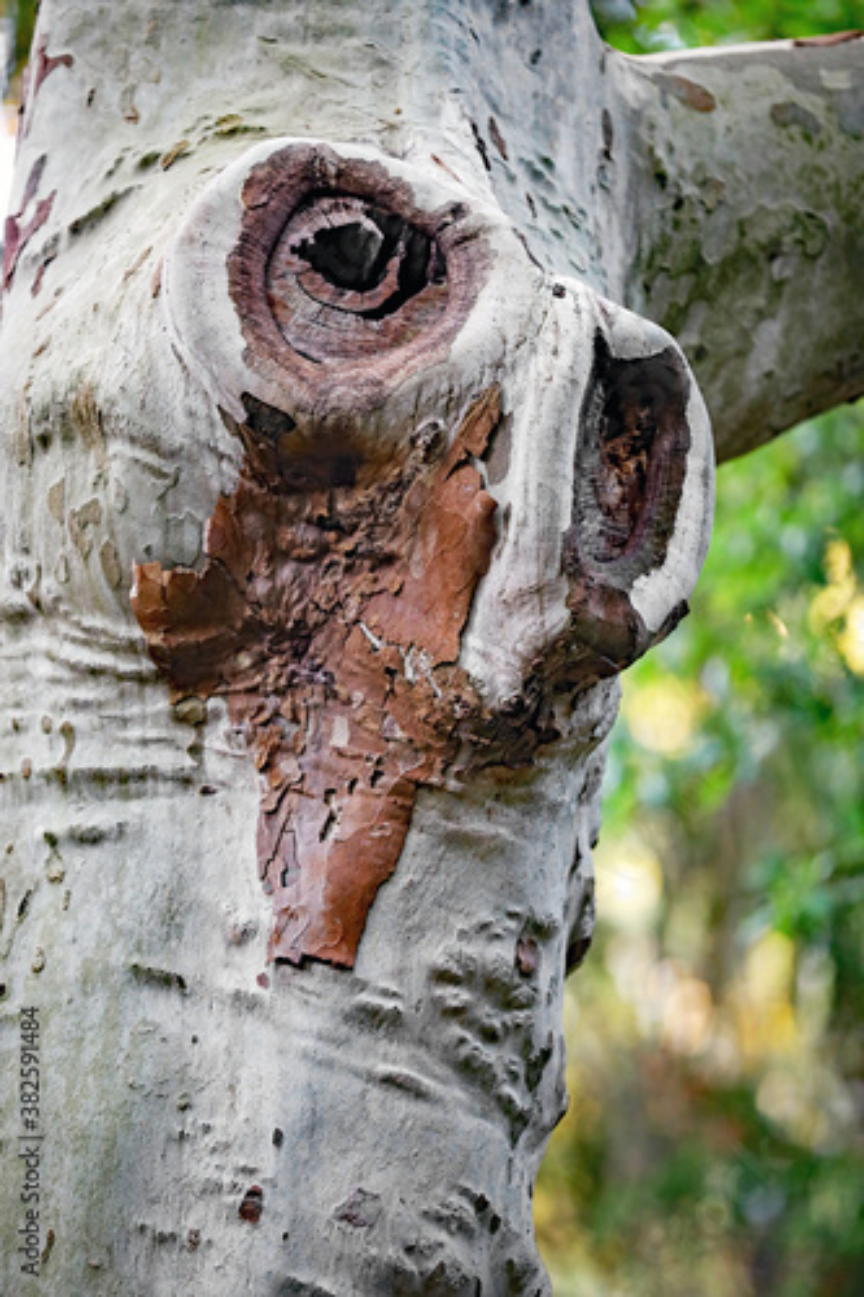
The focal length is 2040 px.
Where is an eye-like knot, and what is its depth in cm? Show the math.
Position in the image: (354, 278)
Edges: (268, 286), (444, 271)
Size in pixels = √((444 − 268)² + (286 − 271)²) = 177 px
Real size ≈ 7.5 cm
Depth = focal length × real size ÷ size in pixels = 2040 × 7.5 ÷ 177 = 86.4 cm
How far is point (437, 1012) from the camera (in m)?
0.841
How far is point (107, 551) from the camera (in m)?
0.865
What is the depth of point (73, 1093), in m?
0.834
